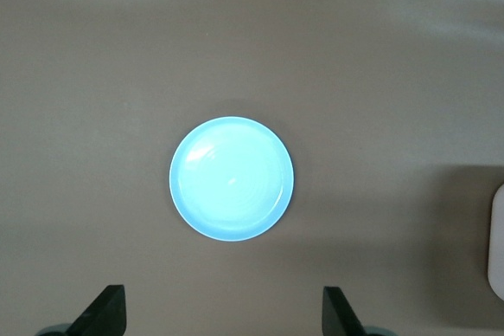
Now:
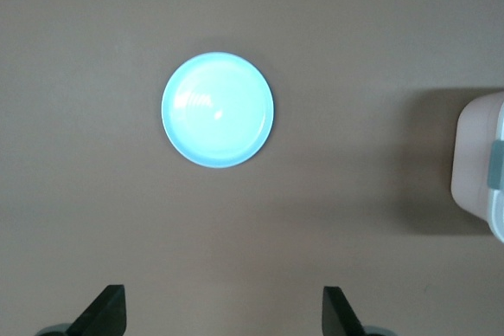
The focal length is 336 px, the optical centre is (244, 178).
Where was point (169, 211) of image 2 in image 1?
[168, 287]
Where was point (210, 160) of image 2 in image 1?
[219, 231]
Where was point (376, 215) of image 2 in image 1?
[403, 301]
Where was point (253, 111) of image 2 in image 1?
[270, 180]
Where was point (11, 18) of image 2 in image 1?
[18, 70]
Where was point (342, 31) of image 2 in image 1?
[368, 101]
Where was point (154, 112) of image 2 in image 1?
[161, 175]
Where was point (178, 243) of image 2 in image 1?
[176, 325]
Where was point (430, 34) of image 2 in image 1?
[459, 108]
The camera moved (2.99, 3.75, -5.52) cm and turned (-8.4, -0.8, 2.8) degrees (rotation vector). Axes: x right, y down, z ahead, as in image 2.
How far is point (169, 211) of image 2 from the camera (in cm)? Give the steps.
Same point in image 1: (168, 287)
Lens distortion: small
Corrected for the turn = (168, 287) rotated by (8.4, 0.8, -2.8) degrees = (180, 238)
Shift in y = 238 - 211 = 27 px
Pixels from centre = 238 - 178 = 60 px
Depth = (focal length · move down - pixels from centre · move ahead) / shift = (336 · 3.75 - 60 · (-5.52)) / 27 = (1260 - (-331.2)) / 27 = 1591.2 / 27 = 58.9 cm
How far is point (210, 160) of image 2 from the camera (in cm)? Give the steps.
Same point in image 1: (219, 231)
Lens distortion: small
Corrected for the turn = (219, 231) rotated by (8.4, 0.8, -2.8) degrees = (225, 182)
Shift in y = 182 - 160 = 22 px
Pixels from centre = 182 - 178 = 4 px
Depth = (focal length · move down - pixels from centre · move ahead) / shift = (336 · 3.75 - 4 · (-5.52)) / 22 = (1260 - (-22.08)) / 22 = 1282.08 / 22 = 58.3 cm
